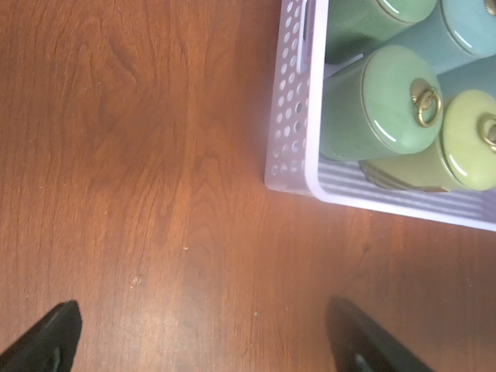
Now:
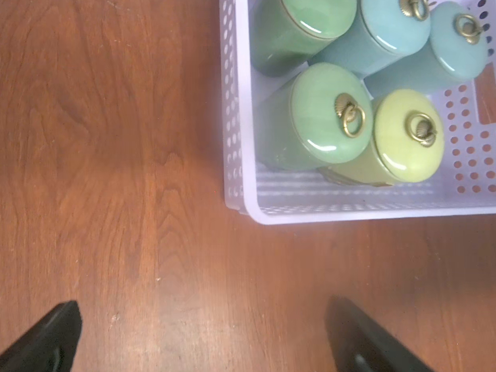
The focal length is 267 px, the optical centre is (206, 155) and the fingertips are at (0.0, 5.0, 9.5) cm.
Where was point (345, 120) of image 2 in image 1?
[420, 106]
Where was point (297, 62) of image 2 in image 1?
[357, 51]
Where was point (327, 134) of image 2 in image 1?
[396, 120]
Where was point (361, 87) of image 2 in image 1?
[434, 79]
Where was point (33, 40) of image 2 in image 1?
out of view
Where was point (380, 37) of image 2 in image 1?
[457, 33]
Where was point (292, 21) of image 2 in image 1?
out of view
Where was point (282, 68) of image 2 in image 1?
[340, 55]
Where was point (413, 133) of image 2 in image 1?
[485, 136]
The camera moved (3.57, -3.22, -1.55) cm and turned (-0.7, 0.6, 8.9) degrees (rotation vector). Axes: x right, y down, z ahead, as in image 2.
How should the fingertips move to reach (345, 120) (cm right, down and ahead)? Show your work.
Same point in image 1: (420, 106)
Lens distortion: small
Without the rotation = (420, 106) rotated by (0.7, -0.6, -8.9) degrees = (406, 71)
Shift in x = 406 - 345 = 61 px
Pixels from centre = 406 - 206 = 200 px
Depth = (focal length * move right - pixels from centre * move ahead) / shift = (267 * 3.57 - 200 * (-1.55)) / 61 = (953.19 - (-310)) / 61 = 1263.19 / 61 = 20.7 cm
Right of the camera ~ 10.8 cm
Down from the camera ~ -2.5 cm
From the fingertips = (right, down, depth) - fingertips = (10.8, -2.5, 20.7) - (0.0, 5.0, 9.5) = (10.8, -7.5, 11.2) cm
Between the fingers? no
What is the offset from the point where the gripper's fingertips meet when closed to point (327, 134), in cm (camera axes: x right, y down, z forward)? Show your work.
Same point in image 1: (396, 120)
Lens distortion: small
Without the rotation = (396, 120) rotated by (0.7, -0.6, -8.9) degrees = (384, 88)
Shift in x = 384 - 327 = 57 px
Pixels from centre = 384 - 206 = 178 px
Depth = (focal length * move right - pixels from centre * move ahead) / shift = (267 * 3.57 - 178 * (-1.55)) / 57 = (953.19 - (-275.9)) / 57 = 1229.09 / 57 = 21.6 cm
Right of the camera = (x - centre x) * depth / focal length = (327 - 206) * 21.6 / 267 = 9.8 cm
Down from the camera = (y - centre y) * depth / focal length = (134 - 155) * 21.6 / 267 = -1.7 cm
From the fingertips = (right, down, depth) - fingertips = (9.8, -1.7, 21.6) - (0.0, 5.0, 9.5) = (9.8, -6.7, 12.1) cm
Between the fingers? no
